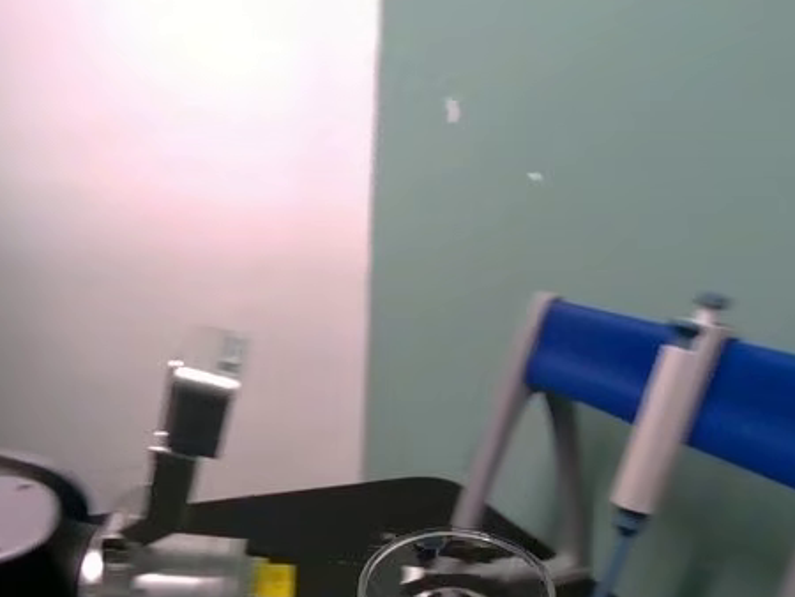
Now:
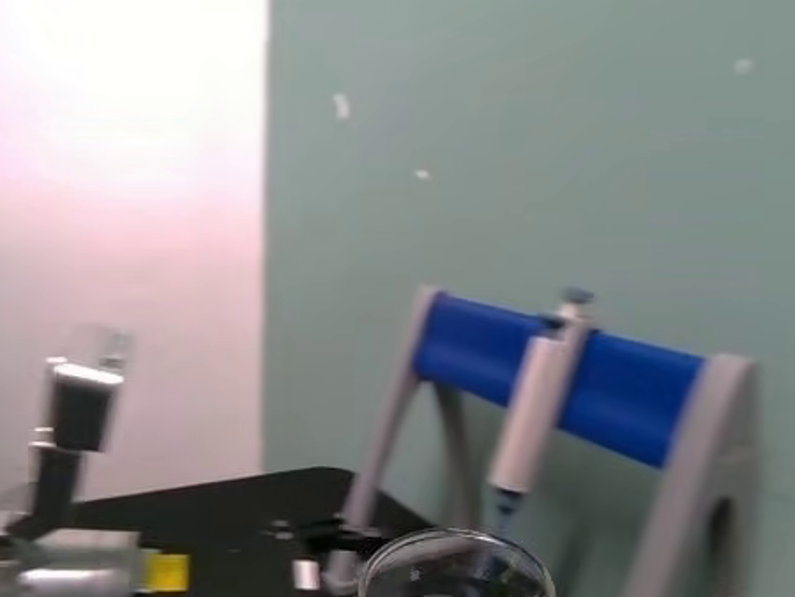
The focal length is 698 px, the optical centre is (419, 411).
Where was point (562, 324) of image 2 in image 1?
[696, 331]
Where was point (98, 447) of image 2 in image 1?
[213, 453]
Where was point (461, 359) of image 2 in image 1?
[579, 369]
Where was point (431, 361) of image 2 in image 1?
[545, 370]
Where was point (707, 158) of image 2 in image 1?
out of view
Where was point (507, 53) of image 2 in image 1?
[632, 46]
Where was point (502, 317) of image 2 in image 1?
[627, 324]
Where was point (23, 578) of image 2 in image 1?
[137, 582]
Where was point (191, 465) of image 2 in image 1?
[294, 470]
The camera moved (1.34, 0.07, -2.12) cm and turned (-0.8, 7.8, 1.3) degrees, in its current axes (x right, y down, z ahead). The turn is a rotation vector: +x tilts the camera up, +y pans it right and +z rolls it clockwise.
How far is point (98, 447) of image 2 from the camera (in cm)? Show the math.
Match in image 1: (213, 453)
Lens distortion: small
Without the rotation = (213, 453) rotated by (0.8, -7.8, -1.3) degrees = (106, 451)
Shift in x = 106 − 98 = 8 px, too small to triangulate
Depth ≈ 29.0 cm
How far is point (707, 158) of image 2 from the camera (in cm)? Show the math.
Match in image 1: out of view, so can't triangulate
Depth ≈ 46.6 cm
